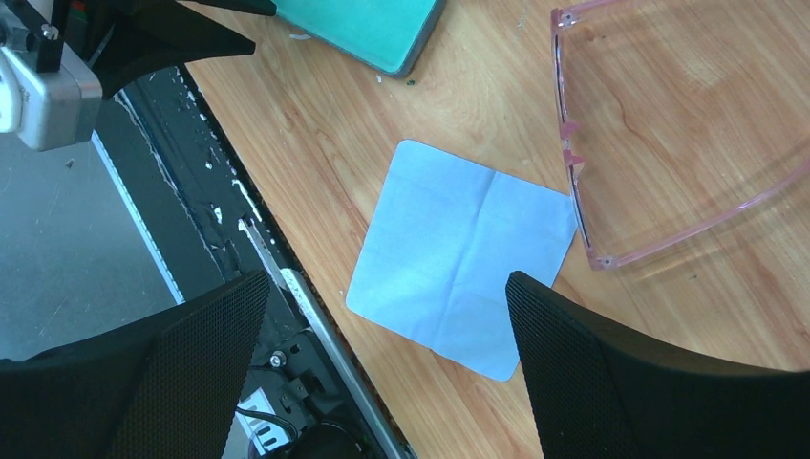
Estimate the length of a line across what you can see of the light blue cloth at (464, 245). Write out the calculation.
Physical size ≈ 13.6 cm
Endpoints: (429, 347), (492, 170)
Apparent size = √((492 - 429)² + (347 - 170)²) = 188 px
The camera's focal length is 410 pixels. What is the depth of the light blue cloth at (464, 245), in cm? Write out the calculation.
Distance from the camera = focal length × physical size / apparent size = 410 × 13.6 / 188 = 29.7 cm
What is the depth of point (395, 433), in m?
0.322
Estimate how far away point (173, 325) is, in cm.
9.1
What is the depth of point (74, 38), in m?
0.207
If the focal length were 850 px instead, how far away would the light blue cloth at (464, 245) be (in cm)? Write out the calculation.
Distance from the camera = focal length × physical size / apparent size = 850 × 13.6 / 188 = 61.5 cm
